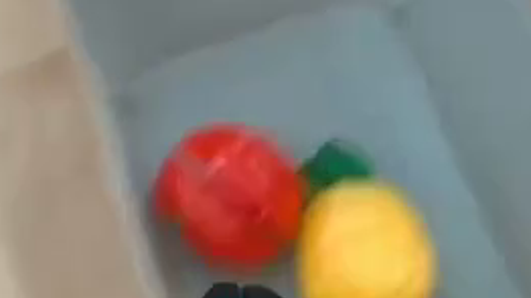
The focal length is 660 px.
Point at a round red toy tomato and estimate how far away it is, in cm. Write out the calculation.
Position in the image: (228, 189)
Edges: (183, 141), (284, 247)
Apparent span = √((284 − 183)² + (247 − 141)²) = 146 px
Real span ≈ 5.2 cm
Depth = focal length × real span / apparent span = 660 × 5.2 / 146 = 23.5 cm
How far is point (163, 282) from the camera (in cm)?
26.5
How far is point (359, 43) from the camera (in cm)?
28.5
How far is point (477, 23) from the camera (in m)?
0.225
